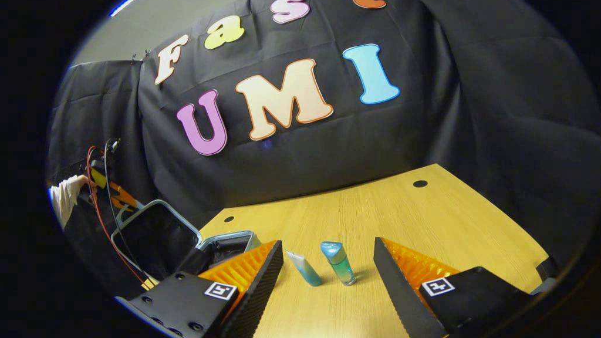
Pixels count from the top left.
- Find the distance between the spot at (278,233) and the camera. (in millimetres) Tell me briefly.
- 627 millimetres, roughly.
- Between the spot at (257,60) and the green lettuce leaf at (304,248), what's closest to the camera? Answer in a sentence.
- This image doesn't seem to have a green lettuce leaf in it.
- depth from camera for the wooden table at (398,220)
(in millimetres) Tell me briefly.
- Maybe 459 millimetres.
- So how far away from us is the teal tube at (304,268) in this picture (millimetres)? Answer in a sentence.
- It's roughly 312 millimetres from the lens.
